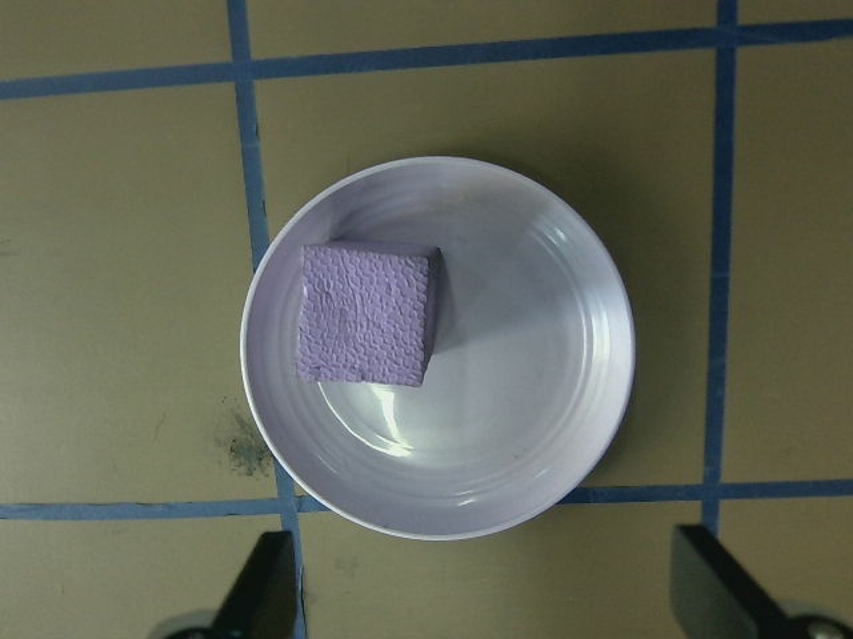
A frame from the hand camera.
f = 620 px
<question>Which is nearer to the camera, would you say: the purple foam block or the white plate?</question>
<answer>the purple foam block</answer>
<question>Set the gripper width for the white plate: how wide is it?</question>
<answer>around 19.7cm</answer>
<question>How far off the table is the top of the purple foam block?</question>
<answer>around 6.7cm</answer>
